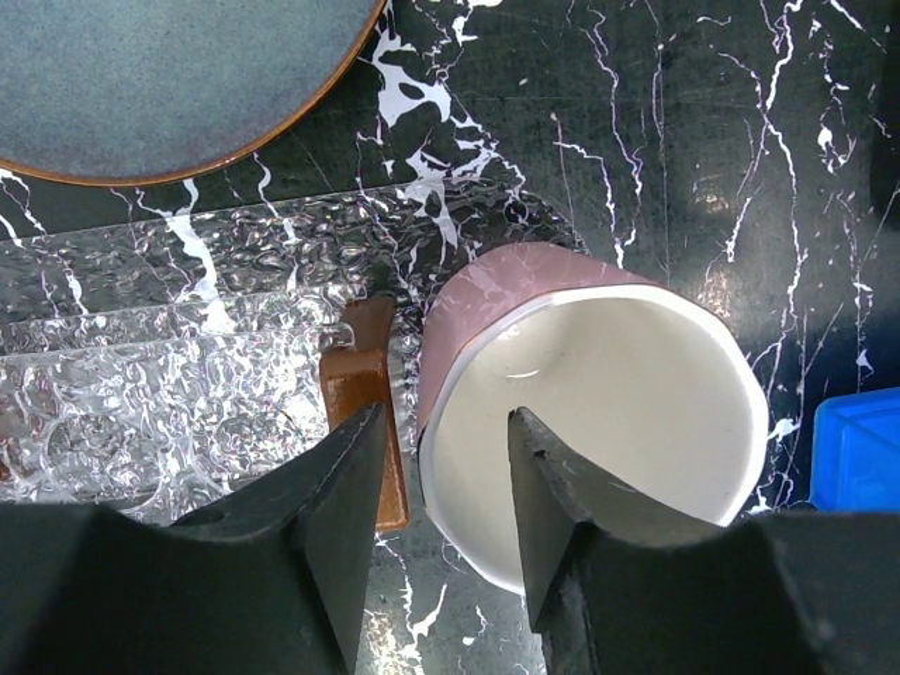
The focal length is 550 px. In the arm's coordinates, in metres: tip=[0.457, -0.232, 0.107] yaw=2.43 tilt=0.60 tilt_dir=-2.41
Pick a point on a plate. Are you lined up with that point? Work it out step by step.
Plate: at (127, 92)
Where the gripper would land if it went straight down: (445, 413)
Error right in the image ≈ -0.107 m
Error up in the image ≈ 0.090 m
Image right, in the arm's axes = (cos(yaw), sin(yaw)) = (cos(2.43), sin(2.43)) = (-0.757, 0.653)
Image up, in the arm's axes = (-sin(yaw), cos(yaw)) = (-0.653, -0.757)
Move = error right × image right + error up × image up = -0.107 × (-0.757, 0.653) + 0.090 × (-0.653, -0.757) = (0.022, -0.138) m
Target = tip + move = (0.457, -0.232) + (0.022, -0.138) = (0.479, -0.370) m
Distance to move = √(0.022² + (-0.138)²) = 0.140 m
Lined up (within 0.02 m)? 0.140 ≥ 0.02, so no
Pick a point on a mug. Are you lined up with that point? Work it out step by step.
Mug: at (585, 348)
Where the gripper would land if it went straight down: (445, 413)
Error right in the image ≈ 0.062 m
Error up in the image ≈ -0.001 m
Image right, in the arm's axes = (cos(yaw), sin(yaw)) = (cos(2.43), sin(2.43)) = (-0.757, 0.653)
Image up, in the arm's axes = (-sin(yaw), cos(yaw)) = (-0.653, -0.757)
Move = error right × image right + error up × image up = 0.062 × (-0.757, 0.653) + (-0.001) × (-0.653, -0.757) = (-0.046, 0.041) m
Target = tip + move = (0.457, -0.232) + (-0.046, 0.041) = (0.411, -0.191) m
Distance to move = √((-0.046)² + 0.041²) = 0.062 m
Lined up (within 0.02 m)? 0.062 ≥ 0.02, so no
